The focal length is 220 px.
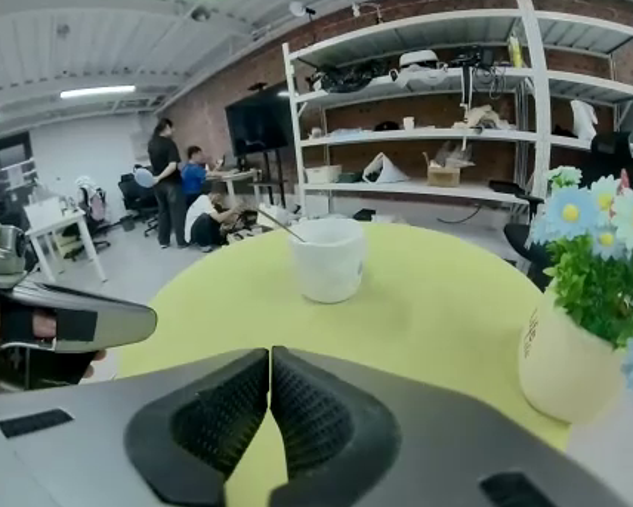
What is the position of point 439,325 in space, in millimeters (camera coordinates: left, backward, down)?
(-153, -265, 89)

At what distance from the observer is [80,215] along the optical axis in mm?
1444

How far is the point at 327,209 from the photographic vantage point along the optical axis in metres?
3.031

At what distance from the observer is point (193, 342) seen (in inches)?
9.80

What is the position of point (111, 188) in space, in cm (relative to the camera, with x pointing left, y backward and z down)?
(492.8, -388.3, -155.6)

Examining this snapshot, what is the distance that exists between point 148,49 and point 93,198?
2652 mm

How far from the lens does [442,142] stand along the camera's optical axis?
2.070 m

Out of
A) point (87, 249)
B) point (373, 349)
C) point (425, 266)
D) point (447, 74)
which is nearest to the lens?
point (373, 349)

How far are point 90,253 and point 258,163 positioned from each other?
8.685 feet

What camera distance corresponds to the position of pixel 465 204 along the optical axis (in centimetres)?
219.0

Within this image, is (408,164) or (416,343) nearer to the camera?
(416,343)

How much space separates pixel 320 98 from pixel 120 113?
5480 millimetres

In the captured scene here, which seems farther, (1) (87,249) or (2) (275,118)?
(2) (275,118)

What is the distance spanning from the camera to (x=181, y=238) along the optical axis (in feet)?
8.902

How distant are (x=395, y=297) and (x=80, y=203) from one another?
4297 mm

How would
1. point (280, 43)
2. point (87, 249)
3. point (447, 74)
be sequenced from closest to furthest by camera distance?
point (447, 74) < point (87, 249) < point (280, 43)

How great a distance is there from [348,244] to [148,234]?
431.2 cm

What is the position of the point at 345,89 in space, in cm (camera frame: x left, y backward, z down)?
(-30.2, -165.6, -138.3)

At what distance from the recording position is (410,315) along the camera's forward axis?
0.287 m

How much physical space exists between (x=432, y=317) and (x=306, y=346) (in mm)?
164

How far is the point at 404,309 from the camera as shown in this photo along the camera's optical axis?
11.76 inches

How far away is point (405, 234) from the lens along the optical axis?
1.725 ft

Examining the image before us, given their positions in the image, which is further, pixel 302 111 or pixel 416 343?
pixel 302 111
